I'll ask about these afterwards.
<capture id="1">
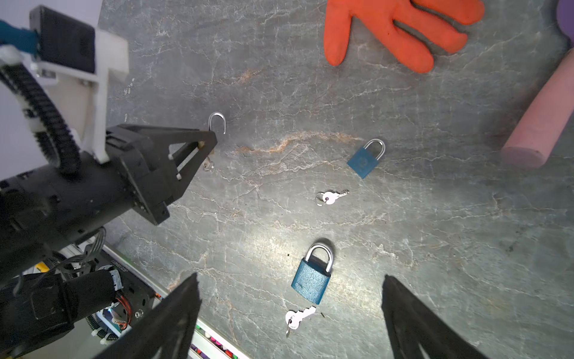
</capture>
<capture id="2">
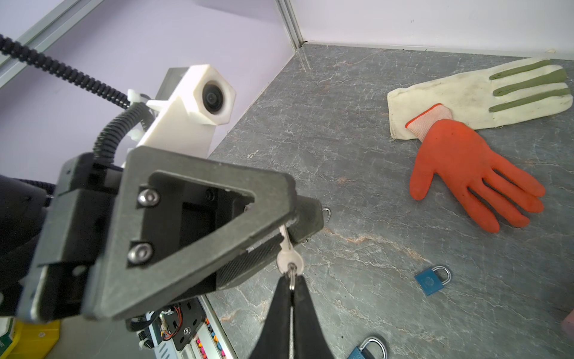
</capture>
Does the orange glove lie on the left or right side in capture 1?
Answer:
Right.
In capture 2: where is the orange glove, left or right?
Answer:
Right.
